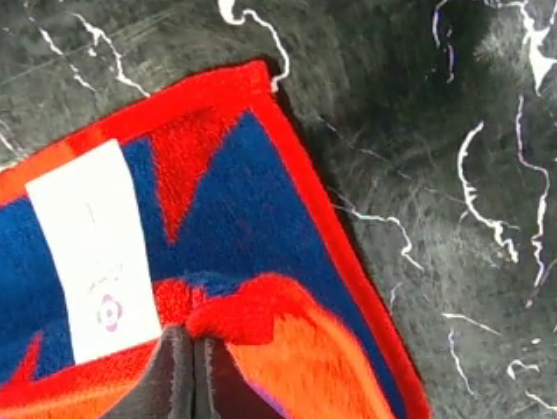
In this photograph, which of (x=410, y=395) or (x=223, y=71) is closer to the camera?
(x=223, y=71)

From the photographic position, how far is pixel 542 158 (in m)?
0.181

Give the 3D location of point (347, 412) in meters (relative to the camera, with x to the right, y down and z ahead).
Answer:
(0.019, 0.058, 0.195)

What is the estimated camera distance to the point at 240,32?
0.181 m

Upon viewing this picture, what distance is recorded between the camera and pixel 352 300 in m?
0.202

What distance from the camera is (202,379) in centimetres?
10.9

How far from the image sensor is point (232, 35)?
182 mm

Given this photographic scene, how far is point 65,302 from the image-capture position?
225 millimetres

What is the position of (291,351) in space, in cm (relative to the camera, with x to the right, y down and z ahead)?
(0.3, 4.0, 19.1)

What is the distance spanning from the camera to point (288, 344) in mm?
190

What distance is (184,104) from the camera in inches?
7.50

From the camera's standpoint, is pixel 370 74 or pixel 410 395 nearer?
pixel 370 74

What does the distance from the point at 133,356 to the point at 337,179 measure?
0.081 metres

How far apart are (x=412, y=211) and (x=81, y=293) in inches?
4.30

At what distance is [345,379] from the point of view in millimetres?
193

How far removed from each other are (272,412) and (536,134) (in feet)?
0.381

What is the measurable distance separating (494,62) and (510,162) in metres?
0.026

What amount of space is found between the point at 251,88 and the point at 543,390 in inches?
4.83

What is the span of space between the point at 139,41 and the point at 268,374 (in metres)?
0.098

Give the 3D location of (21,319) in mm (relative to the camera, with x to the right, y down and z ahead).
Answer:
(-90, 39, 231)
